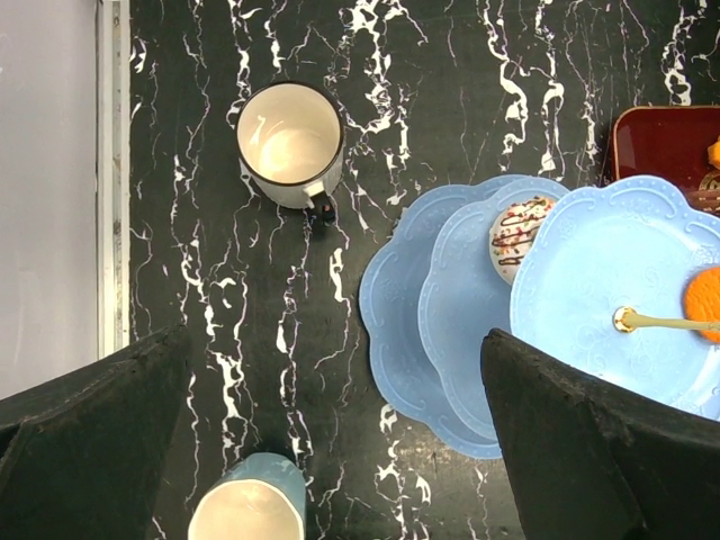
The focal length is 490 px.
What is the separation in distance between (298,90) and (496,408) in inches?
13.07

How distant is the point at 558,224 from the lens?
0.861 feet

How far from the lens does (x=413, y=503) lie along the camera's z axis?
0.46m

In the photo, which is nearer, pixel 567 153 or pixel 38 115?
pixel 38 115

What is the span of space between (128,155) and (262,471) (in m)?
0.34

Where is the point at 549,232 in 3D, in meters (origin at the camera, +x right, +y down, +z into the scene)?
(0.100, -0.020, 0.261)

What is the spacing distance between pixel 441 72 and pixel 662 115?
0.22 metres

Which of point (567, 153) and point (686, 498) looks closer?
point (686, 498)

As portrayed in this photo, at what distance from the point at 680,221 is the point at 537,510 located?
0.24m

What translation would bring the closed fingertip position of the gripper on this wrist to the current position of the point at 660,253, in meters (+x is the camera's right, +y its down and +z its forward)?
(0.178, -0.028, 0.131)

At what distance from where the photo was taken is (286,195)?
415mm

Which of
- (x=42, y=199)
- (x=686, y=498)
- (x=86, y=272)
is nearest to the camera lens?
(x=686, y=498)

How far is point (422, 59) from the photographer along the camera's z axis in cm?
50.3

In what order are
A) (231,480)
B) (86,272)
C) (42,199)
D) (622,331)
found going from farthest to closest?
(86,272) > (42,199) > (231,480) > (622,331)

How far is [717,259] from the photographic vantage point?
0.920 feet

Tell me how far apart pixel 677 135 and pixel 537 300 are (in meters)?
0.36

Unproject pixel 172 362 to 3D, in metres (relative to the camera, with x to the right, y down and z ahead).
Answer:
(-0.051, 0.025, 0.131)

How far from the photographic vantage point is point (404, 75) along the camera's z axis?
50.0 cm

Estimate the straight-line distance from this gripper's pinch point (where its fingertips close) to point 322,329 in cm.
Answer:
32.6

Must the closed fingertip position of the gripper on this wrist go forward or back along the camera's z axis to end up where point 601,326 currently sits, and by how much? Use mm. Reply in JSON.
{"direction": "forward", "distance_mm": 123}

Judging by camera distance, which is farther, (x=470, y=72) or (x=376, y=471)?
(x=470, y=72)

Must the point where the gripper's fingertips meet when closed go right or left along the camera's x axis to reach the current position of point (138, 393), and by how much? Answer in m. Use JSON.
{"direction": "left", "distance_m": 0.043}

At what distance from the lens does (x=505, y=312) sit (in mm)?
340

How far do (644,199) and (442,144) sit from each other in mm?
246

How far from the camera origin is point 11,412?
0.08 metres

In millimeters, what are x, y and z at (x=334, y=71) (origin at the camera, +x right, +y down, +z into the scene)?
(-26, -203, 499)

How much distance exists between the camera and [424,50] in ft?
1.65
